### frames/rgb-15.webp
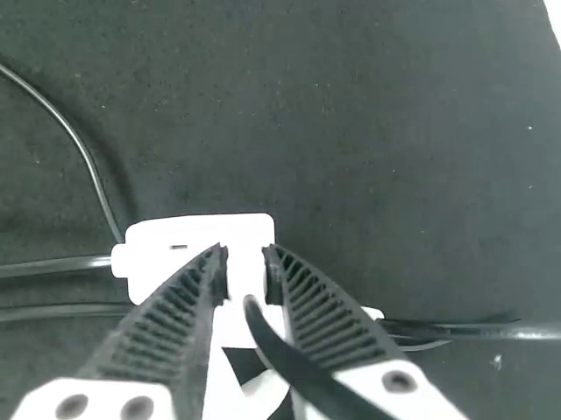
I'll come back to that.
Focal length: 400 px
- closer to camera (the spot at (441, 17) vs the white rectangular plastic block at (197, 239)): white rectangular plastic block at (197, 239)
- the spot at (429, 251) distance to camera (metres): 0.21
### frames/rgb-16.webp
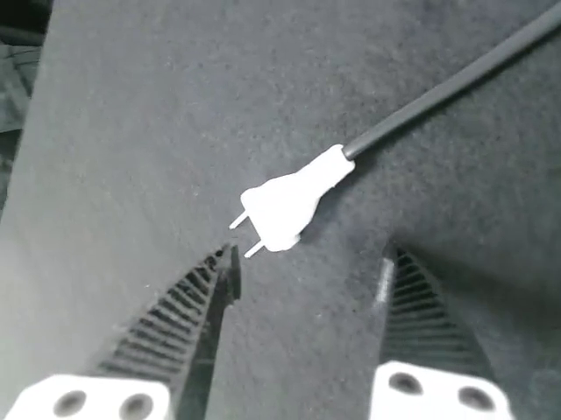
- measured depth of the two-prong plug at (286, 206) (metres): 0.13
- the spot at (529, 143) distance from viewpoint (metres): 0.09
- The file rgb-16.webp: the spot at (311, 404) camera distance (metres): 0.15
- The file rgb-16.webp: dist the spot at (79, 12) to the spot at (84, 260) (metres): 0.17
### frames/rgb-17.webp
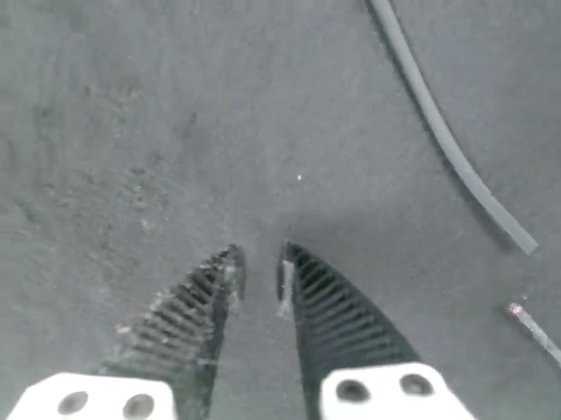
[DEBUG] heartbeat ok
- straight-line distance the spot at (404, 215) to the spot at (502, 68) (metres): 0.06
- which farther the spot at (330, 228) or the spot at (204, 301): spot at (330, 228)
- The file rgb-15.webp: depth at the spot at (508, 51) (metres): 0.24
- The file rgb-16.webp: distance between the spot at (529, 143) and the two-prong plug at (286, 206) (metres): 0.07
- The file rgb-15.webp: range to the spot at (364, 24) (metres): 0.21
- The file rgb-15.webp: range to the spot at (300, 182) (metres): 0.19
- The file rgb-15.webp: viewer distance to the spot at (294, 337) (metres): 0.09
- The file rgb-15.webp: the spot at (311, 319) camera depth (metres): 0.10
